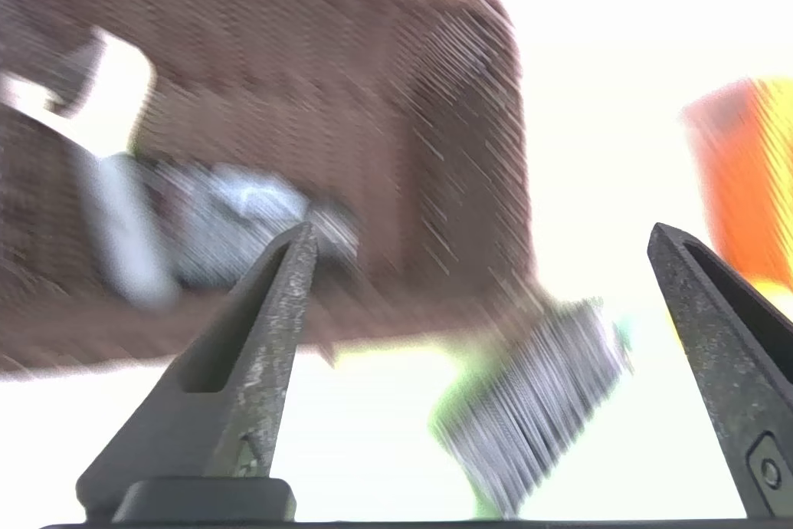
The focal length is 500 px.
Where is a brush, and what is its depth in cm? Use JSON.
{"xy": [510, 418], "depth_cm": 29.9}
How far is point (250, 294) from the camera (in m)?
0.09
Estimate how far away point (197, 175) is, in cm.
29.4
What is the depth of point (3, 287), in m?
0.26
